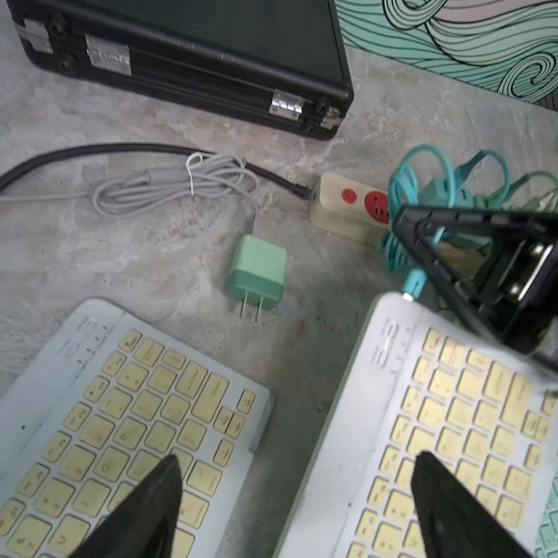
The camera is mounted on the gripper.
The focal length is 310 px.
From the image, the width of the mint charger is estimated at 1.7 inches.
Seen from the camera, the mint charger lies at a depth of 9.5 inches.
